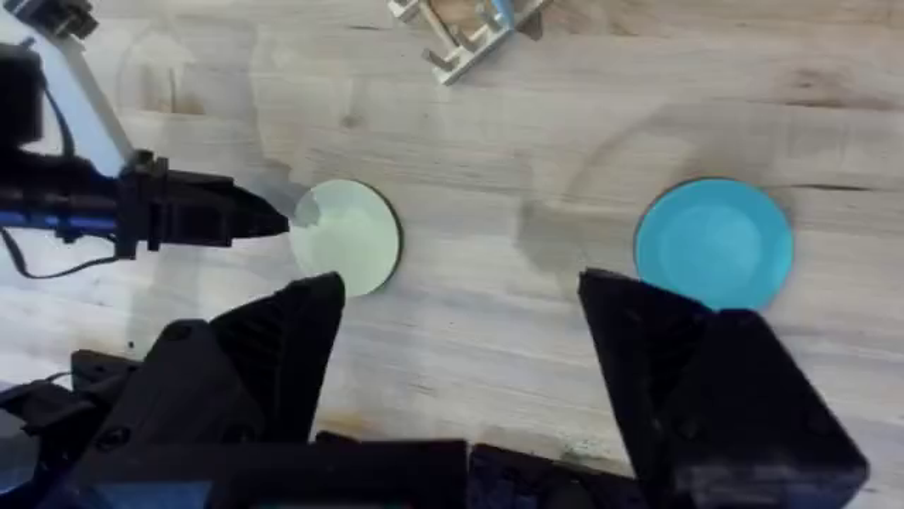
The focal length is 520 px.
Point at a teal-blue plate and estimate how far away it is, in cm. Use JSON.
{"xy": [714, 243], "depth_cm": 41.5}
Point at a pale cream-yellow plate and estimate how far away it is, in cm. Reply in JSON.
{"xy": [348, 235], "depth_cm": 50.6}
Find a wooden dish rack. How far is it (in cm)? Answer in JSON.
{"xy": [455, 33], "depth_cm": 43.9}
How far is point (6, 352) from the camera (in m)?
0.66
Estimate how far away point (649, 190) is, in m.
0.43
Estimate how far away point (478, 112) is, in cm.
45.3
